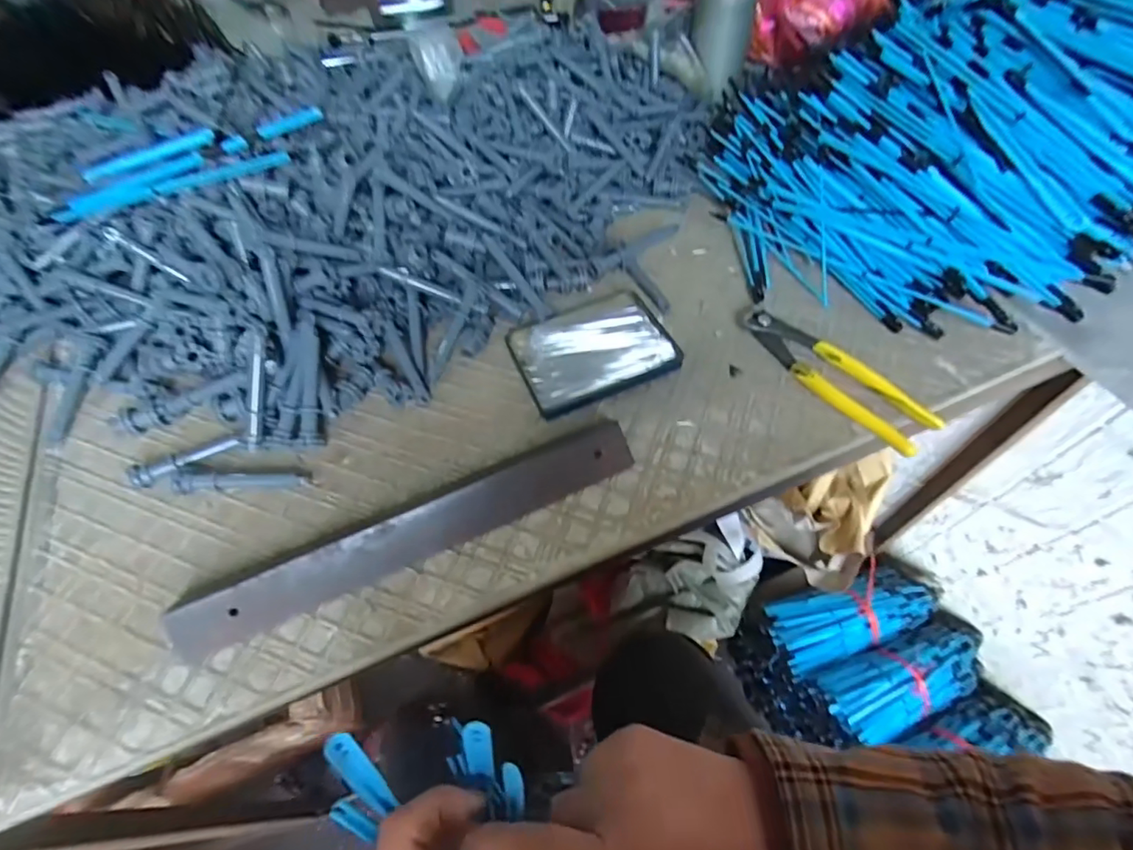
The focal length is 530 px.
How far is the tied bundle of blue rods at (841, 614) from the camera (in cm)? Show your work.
Edges: (773, 643), (927, 586)
Real size across the view ≈ 27.6 cm
Apparent size = √((927 − 773)² + (643 − 586)²) = 164 px
Distance from the camera = focal length × real size ÷ apparent size = 530 × 27.6 ÷ 164 = 89.2 cm
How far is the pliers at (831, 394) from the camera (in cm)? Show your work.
Edges: (754, 307), (930, 428)
Real size across the view ≈ 17.3 cm
Apparent size = √((930 − 754)² + (428 − 307)²) = 214 px
Distance from the camera = focal length × real size ÷ apparent size = 530 × 17.3 ÷ 214 = 42.8 cm
